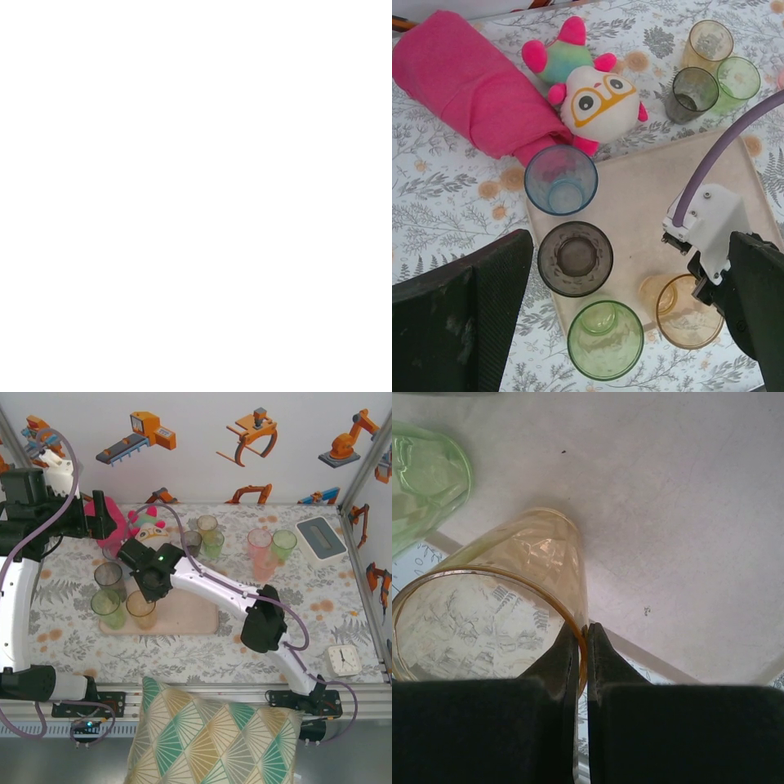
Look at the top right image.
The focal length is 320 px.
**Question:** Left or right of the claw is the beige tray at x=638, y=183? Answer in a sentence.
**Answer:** I'd say right.

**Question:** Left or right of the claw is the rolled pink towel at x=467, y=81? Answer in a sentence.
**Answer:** I'd say left.

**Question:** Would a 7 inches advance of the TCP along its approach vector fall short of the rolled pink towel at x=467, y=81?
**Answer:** Yep

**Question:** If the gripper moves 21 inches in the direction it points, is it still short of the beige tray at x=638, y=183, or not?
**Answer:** Nope

